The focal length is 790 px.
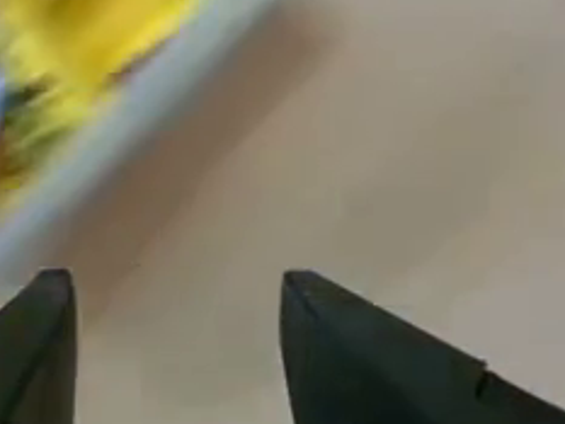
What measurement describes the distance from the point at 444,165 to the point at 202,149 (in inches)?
2.63

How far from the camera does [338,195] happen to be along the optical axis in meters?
0.225

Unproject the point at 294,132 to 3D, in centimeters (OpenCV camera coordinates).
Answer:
(0.2, -2.3, 22.6)

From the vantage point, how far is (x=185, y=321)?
9.53 inches

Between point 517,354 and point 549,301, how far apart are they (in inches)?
0.64

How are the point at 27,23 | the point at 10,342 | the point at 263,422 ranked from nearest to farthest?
1. the point at 10,342
2. the point at 27,23
3. the point at 263,422

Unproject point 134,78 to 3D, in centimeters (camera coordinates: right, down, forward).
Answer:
(-3.8, -3.4, 19.8)

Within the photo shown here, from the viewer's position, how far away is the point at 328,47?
8.68 inches

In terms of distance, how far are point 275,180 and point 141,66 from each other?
0.170 feet

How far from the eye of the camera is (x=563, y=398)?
219 millimetres

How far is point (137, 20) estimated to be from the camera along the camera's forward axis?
204mm

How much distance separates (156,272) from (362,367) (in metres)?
0.167

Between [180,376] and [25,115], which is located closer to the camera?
[25,115]

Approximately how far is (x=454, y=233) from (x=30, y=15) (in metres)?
0.125

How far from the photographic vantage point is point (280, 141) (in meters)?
0.227

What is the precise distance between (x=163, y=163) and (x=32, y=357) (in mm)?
165

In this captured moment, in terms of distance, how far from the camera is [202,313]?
9.47 inches

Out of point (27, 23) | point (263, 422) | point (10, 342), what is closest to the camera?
point (10, 342)

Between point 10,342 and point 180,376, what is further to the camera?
point 180,376

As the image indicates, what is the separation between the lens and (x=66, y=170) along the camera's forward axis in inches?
7.48

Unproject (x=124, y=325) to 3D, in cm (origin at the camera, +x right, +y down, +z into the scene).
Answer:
(-5.1, 3.6, 24.8)

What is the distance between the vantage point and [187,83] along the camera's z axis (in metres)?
0.229

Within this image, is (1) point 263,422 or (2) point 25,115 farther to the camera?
(1) point 263,422
